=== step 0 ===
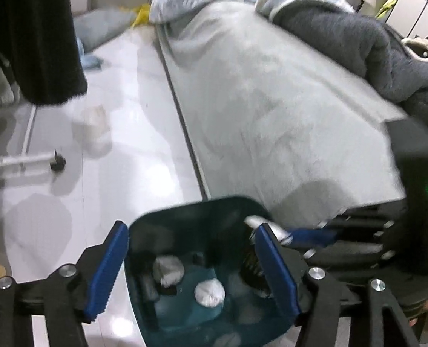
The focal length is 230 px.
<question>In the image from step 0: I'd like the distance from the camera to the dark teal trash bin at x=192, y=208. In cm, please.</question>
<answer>33 centimeters</answer>
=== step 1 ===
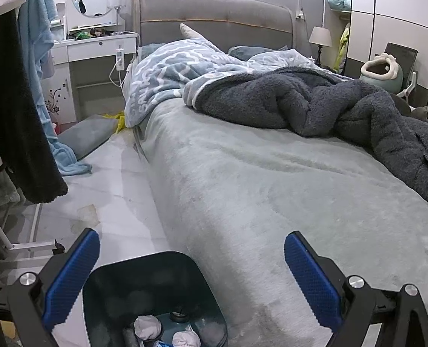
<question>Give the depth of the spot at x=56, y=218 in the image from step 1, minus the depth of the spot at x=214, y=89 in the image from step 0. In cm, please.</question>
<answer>31 centimeters</answer>
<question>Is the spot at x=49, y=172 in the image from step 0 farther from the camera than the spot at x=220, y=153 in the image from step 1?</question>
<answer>Yes</answer>
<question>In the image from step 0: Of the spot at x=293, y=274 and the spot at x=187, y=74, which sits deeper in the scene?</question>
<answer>The spot at x=187, y=74</answer>
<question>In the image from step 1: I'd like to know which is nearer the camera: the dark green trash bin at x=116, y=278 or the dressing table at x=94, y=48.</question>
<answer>The dark green trash bin</answer>
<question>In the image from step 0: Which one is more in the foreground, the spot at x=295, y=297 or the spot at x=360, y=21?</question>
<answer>The spot at x=295, y=297</answer>
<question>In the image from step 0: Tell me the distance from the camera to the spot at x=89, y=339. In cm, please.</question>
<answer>37 centimeters</answer>
